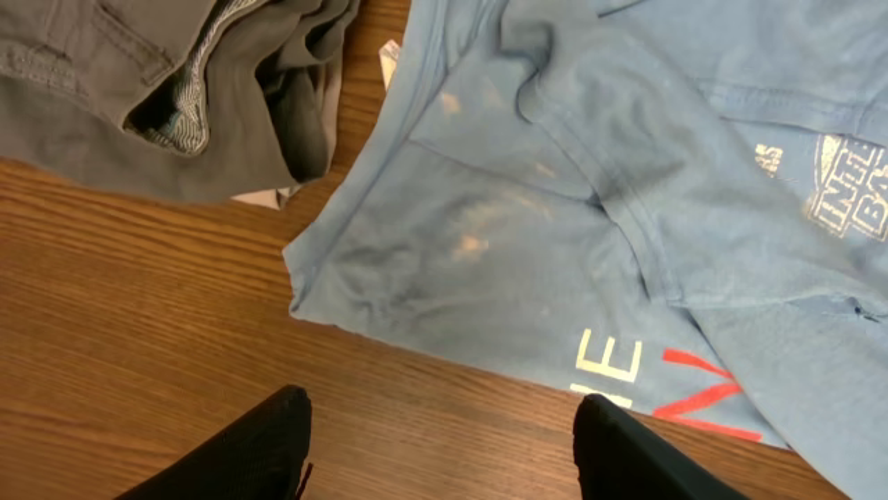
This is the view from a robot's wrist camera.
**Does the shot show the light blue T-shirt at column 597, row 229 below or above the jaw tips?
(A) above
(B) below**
(A) above

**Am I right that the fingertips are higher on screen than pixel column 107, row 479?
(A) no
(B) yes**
(B) yes

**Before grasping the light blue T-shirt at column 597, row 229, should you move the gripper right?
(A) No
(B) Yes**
(B) Yes

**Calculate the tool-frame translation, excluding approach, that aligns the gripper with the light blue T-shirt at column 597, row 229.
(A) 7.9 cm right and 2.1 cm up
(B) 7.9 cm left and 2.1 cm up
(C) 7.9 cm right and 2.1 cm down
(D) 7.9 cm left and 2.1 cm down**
(C) 7.9 cm right and 2.1 cm down

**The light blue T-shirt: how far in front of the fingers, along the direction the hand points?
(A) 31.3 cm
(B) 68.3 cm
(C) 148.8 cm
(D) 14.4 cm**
(D) 14.4 cm

